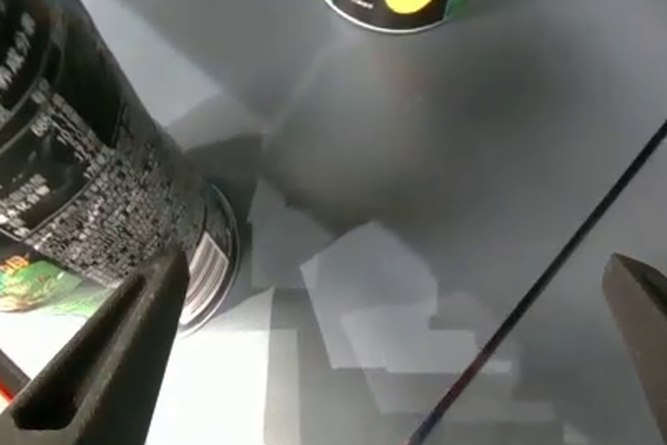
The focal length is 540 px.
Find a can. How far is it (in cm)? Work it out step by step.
Position in the image: (390, 9)
Edges: (334, 9), (457, 9)
Size in the image = 457 - 334 = 123 px
True size ~ 5.2 cm
Depth = focal length * true size / size in the image = 540 * 5.2 / 123 = 22.8 cm
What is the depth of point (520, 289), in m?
0.198
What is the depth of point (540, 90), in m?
0.221
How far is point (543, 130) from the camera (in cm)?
21.6
